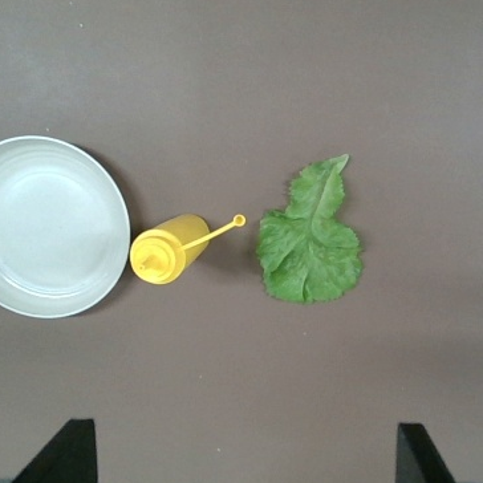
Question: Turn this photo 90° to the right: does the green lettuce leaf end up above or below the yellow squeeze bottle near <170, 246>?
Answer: Below.

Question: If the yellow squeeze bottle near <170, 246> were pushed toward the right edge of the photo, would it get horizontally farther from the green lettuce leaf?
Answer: No.

